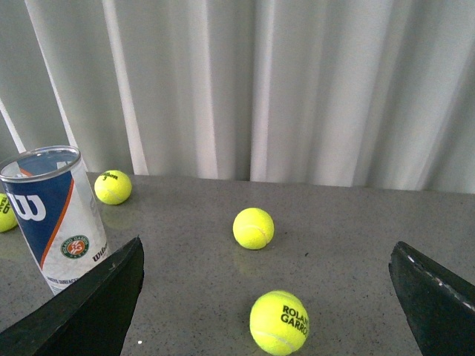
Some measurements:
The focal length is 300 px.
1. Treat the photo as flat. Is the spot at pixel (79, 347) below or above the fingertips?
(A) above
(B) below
(B) below
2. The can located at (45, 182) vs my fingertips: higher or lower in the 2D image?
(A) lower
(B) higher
(B) higher
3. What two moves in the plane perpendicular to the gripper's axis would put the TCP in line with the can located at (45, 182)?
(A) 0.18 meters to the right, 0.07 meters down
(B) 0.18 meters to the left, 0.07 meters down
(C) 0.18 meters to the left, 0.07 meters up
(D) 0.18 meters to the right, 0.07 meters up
(B) 0.18 meters to the left, 0.07 meters down
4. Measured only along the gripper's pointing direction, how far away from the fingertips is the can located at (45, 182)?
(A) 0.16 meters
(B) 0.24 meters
(A) 0.16 meters
